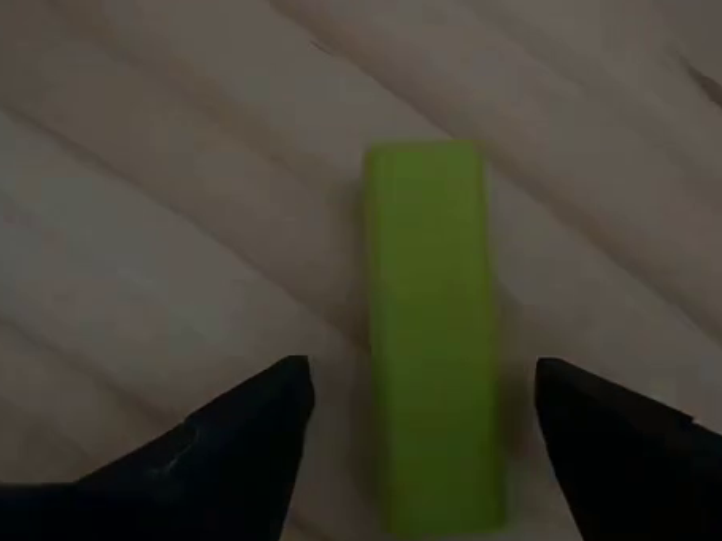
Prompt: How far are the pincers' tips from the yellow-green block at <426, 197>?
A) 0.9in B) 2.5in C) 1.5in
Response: C

